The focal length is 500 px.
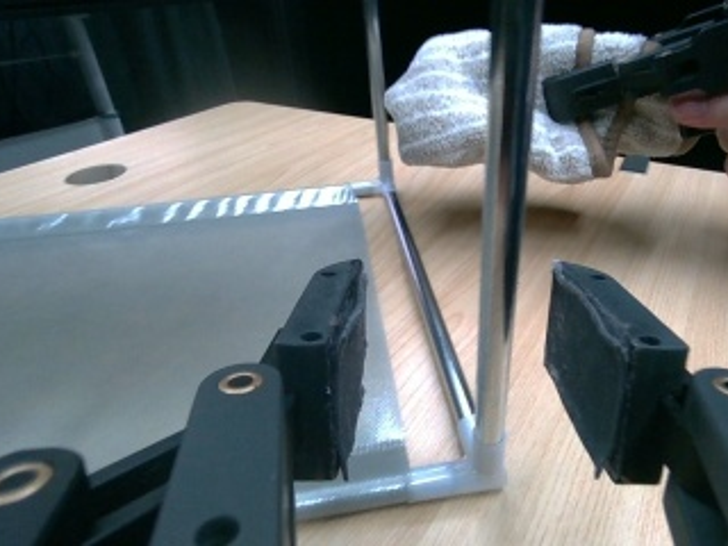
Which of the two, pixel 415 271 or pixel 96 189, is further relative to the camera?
pixel 96 189

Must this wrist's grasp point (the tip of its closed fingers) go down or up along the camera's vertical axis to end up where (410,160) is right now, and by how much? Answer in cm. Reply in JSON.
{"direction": "up", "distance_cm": 7.7}

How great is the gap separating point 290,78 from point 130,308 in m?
1.308

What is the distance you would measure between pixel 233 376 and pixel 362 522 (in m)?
0.121

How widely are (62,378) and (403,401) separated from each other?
160 millimetres

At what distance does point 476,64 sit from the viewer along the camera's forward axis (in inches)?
11.33

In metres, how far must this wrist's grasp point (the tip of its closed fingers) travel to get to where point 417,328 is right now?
0.142

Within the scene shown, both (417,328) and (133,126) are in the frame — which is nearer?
(417,328)

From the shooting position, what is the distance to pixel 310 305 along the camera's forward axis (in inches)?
3.36

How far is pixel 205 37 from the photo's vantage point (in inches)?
81.88

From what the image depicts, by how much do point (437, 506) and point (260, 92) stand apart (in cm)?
144.0

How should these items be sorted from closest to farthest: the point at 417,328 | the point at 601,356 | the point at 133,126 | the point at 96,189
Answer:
the point at 601,356 < the point at 417,328 < the point at 96,189 < the point at 133,126

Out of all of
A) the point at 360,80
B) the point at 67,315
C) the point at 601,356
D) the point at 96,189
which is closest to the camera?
the point at 601,356

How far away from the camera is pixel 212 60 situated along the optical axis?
7.001ft

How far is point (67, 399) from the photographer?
9.12 inches

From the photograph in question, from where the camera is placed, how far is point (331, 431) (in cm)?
7.6

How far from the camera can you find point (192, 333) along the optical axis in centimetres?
26.3

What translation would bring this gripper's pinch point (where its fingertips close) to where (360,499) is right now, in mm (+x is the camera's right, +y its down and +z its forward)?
(-21, 70, 58)

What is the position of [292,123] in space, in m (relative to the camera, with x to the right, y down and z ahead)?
(-0.080, -0.170, 0.573)

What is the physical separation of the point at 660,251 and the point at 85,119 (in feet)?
5.958

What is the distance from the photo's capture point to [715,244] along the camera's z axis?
0.972 ft

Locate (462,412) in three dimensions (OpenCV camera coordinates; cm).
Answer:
(4.0, 5.6, 19.5)

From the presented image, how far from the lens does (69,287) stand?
311mm

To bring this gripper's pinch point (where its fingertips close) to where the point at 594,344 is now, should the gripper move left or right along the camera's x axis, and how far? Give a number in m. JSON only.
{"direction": "right", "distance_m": 0.018}

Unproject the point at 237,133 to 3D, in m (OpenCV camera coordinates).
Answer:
(-0.136, -0.153, 0.556)

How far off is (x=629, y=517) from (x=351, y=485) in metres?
0.095

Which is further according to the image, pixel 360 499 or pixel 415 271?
pixel 415 271
